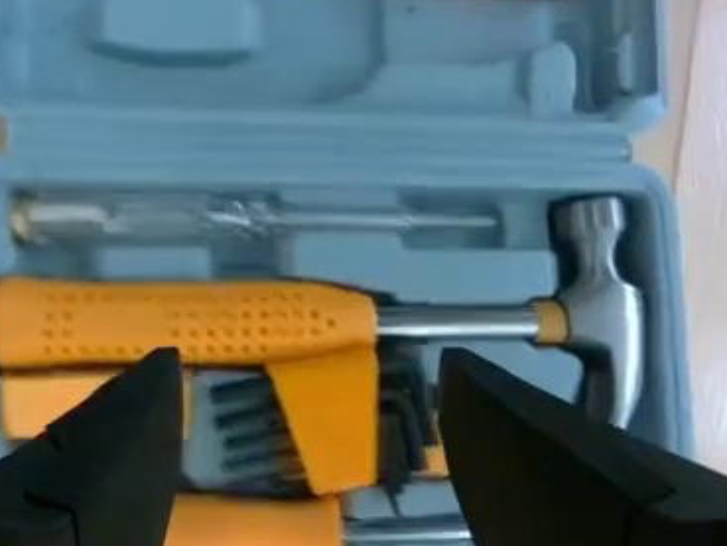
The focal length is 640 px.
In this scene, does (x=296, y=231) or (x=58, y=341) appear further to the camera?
(x=296, y=231)

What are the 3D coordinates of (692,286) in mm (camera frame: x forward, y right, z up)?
(231, 108, -5)

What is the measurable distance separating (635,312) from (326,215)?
94 millimetres

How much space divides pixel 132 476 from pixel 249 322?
0.324 ft

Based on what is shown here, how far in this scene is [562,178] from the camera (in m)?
0.19

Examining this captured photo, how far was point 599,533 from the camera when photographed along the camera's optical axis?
69 mm

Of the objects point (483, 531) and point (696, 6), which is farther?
point (696, 6)

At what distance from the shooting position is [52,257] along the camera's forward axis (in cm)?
16.6

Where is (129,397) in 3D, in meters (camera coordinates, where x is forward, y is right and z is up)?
(0.080, -0.031, -0.016)

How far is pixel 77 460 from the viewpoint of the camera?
6.3 cm

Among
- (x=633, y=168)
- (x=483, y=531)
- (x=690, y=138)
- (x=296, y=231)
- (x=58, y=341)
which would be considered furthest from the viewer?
(x=690, y=138)

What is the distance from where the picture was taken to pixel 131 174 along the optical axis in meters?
0.16

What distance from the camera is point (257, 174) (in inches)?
6.81

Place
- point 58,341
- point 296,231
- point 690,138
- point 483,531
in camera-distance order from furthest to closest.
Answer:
point 690,138 > point 296,231 > point 58,341 > point 483,531

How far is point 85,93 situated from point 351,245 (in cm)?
8.9

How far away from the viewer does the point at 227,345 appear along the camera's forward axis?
0.554 ft

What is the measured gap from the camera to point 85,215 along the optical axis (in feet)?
0.53

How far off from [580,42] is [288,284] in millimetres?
122

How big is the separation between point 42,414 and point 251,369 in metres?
0.06

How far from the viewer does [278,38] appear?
0.19 meters

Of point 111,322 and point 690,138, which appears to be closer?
point 111,322

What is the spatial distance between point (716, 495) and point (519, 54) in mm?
164

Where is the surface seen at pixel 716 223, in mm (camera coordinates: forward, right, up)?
(236, 117, 17)
